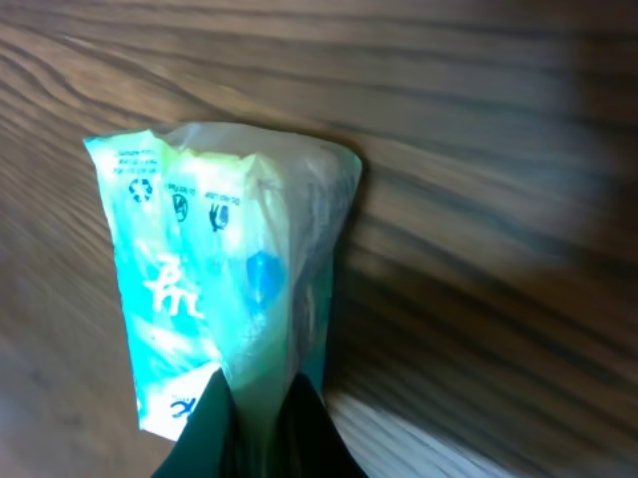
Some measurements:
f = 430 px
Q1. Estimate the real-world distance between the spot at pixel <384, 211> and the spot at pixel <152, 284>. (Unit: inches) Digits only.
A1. 1.9

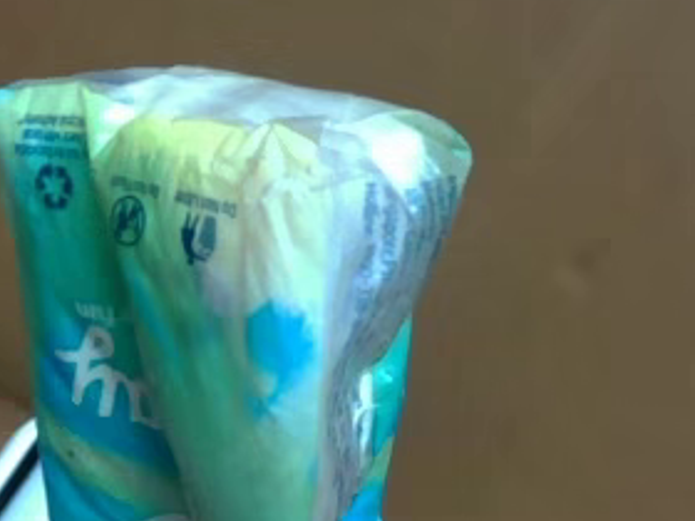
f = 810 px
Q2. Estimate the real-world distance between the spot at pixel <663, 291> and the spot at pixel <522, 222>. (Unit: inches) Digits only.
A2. 1.9

